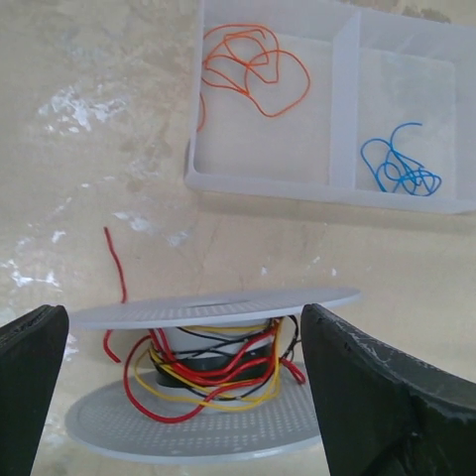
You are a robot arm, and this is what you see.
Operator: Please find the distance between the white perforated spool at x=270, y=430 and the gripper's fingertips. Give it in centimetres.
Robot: 10 centimetres.
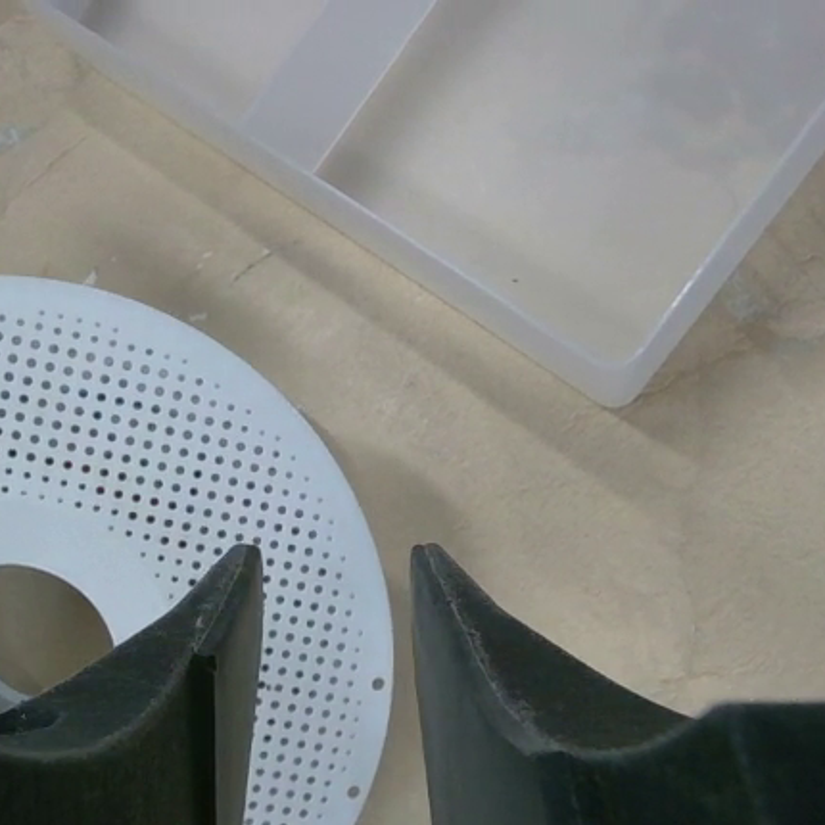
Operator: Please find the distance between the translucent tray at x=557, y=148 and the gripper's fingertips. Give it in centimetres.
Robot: 20 centimetres.
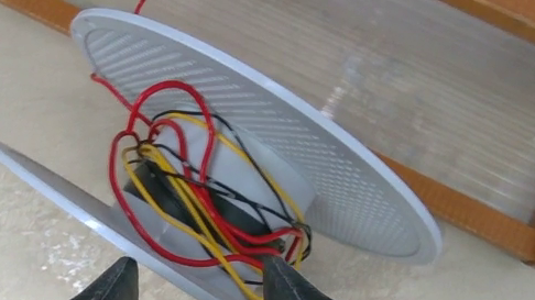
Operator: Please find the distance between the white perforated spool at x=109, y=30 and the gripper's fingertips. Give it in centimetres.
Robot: 9 centimetres.
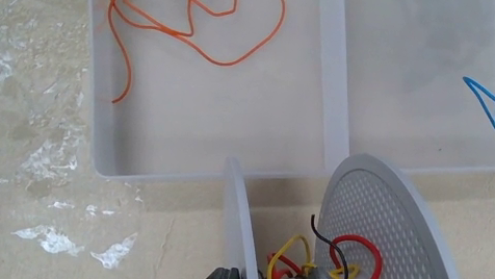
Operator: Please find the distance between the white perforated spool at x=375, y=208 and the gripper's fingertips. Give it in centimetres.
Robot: 6 centimetres.
